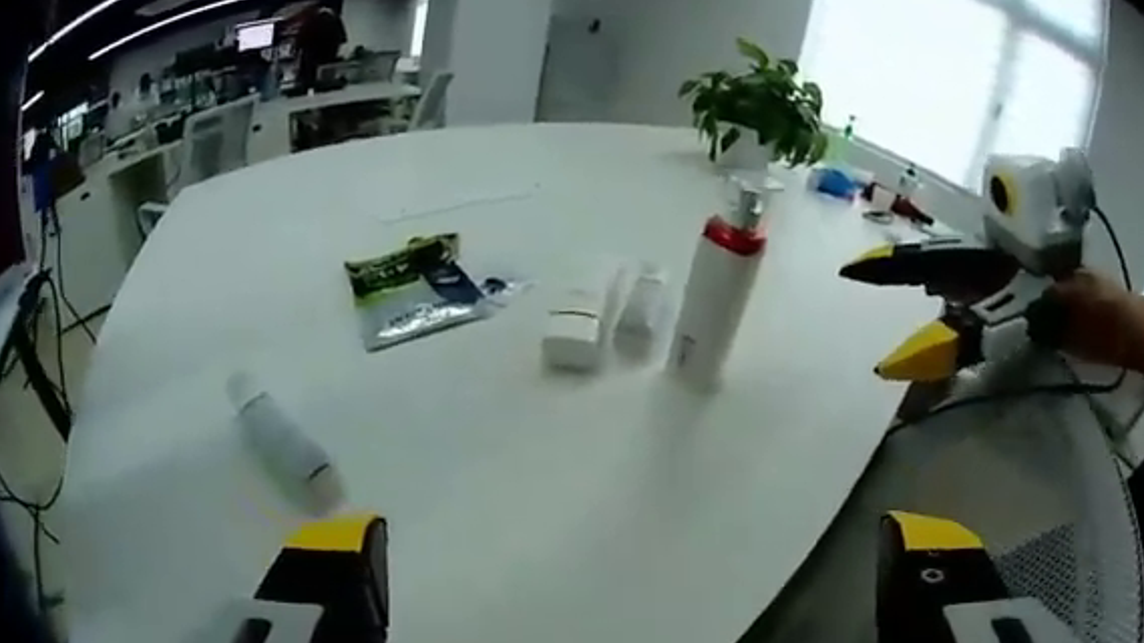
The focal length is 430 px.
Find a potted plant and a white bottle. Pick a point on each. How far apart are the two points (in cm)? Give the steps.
Potted plant: at (765, 103), depth ≈ 87.2 cm
White bottle: at (732, 244), depth ≈ 26.6 cm
Offset across the image ≈ 53.9 cm
Depth offset = 87.2 − 26.6 = 60.6 cm
Total distance = √(offset across the image² + depth offset²) = √(53.9² + 60.6²) = 81.1 cm
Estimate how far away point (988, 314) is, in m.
0.18
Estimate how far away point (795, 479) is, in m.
0.28
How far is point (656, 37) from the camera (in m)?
2.62
